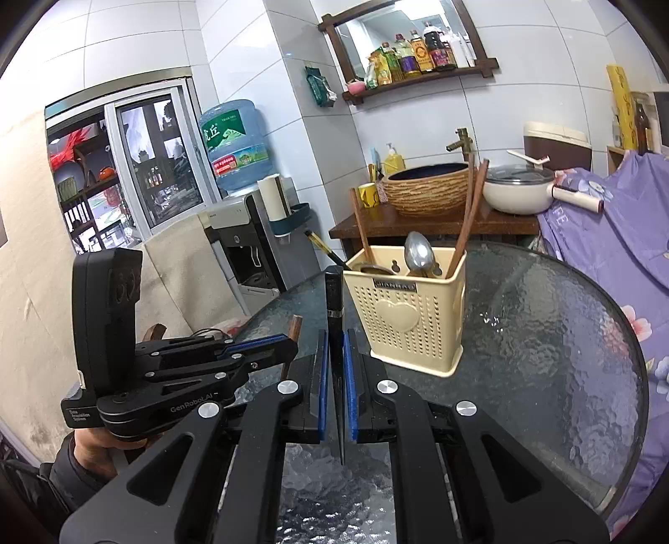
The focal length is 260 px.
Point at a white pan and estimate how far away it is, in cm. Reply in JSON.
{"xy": [521, 189], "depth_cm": 57.2}
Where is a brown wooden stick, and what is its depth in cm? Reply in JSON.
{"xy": [463, 239], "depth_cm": 25.6}
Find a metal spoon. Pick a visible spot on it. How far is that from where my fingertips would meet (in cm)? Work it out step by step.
Where the fingertips would meet: at (335, 341), depth ~ 12.9 cm
Metal spoon: at (419, 255), depth ~ 29.6 cm
Forward = object depth - fingertip depth = 29.6 - 12.9 = 16.7 cm
Right of the fingertips ~ 10.1 cm
Down from the fingertips ~ -5.3 cm
Distance = sqrt(forward**2 + right**2 + down**2) = sqrt(16.7**2 + 10.1**2 + (-5.3)**2) = 20.2 cm
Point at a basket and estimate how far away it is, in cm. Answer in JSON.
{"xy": [412, 318], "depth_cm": 28.0}
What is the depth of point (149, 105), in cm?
80.8
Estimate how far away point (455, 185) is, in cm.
74.5
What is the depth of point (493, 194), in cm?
66.5
